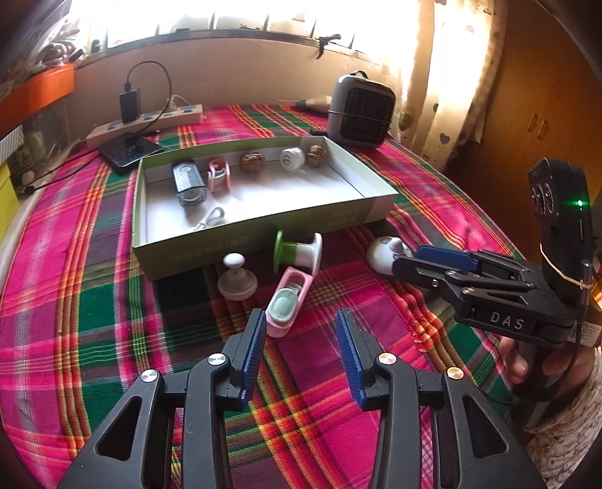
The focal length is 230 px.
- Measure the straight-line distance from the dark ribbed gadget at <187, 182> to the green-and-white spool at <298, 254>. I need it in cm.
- 12.5 cm
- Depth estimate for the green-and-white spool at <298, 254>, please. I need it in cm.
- 15.8 cm
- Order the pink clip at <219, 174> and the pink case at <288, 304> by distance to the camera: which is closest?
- the pink case
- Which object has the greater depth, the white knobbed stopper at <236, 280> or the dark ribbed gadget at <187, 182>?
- the dark ribbed gadget
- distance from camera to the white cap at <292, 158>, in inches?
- 10.1 in
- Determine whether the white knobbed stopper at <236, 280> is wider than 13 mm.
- yes
